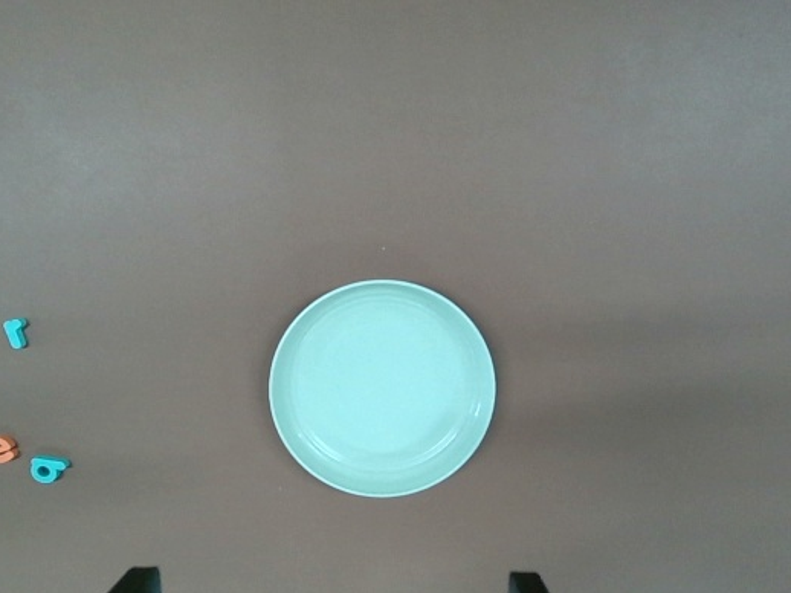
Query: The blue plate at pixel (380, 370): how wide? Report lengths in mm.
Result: 202
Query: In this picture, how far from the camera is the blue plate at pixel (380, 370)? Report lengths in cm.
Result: 53.4
